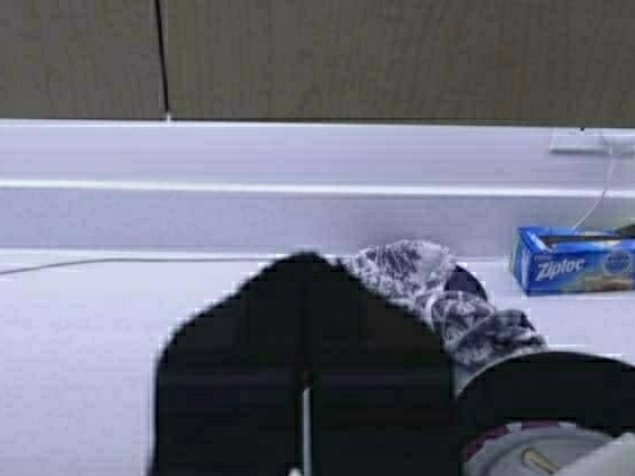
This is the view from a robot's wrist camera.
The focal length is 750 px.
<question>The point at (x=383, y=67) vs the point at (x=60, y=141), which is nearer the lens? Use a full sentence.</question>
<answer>Looking at the point at (x=383, y=67) and the point at (x=60, y=141), the camera sits closer to the point at (x=383, y=67).</answer>
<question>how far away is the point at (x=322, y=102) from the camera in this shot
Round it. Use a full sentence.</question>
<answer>The point at (x=322, y=102) has a depth from the camera of 56cm.</answer>
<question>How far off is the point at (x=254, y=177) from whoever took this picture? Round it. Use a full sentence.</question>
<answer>The distance between the lens and the point at (x=254, y=177) is 94cm.</answer>
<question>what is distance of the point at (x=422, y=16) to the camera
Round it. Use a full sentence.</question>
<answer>The distance from the camera to the point at (x=422, y=16) is 53cm.</answer>
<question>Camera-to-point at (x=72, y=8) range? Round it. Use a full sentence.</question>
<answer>The point at (x=72, y=8) lies at roughly 53cm from the camera.</answer>
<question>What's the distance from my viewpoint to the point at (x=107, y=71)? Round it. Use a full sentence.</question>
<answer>From the lens, the point at (x=107, y=71) is about 55cm away.</answer>
